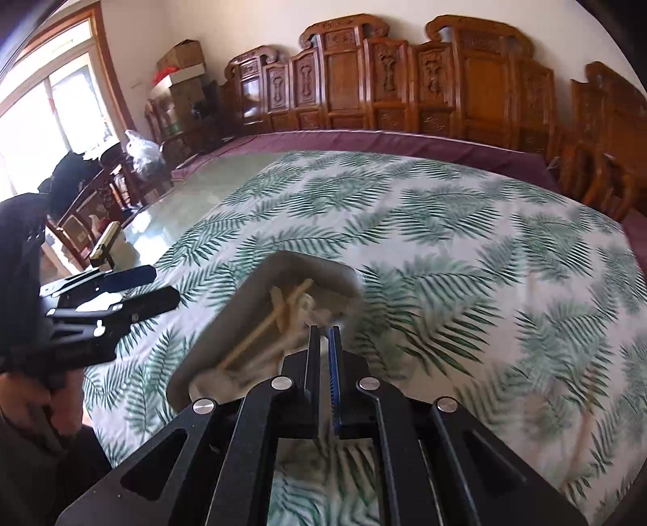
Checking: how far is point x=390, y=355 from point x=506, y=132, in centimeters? Looks like 113.1 centimeters.
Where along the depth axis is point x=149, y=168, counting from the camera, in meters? Somewhere near 1.354 meters.
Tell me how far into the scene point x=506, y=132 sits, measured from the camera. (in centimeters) Approximately 73.1 centimeters.
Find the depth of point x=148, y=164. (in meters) Estimated at 1.354 meters.
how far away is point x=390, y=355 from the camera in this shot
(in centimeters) 23.0 centimeters, roughly.
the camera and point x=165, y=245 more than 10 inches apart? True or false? true
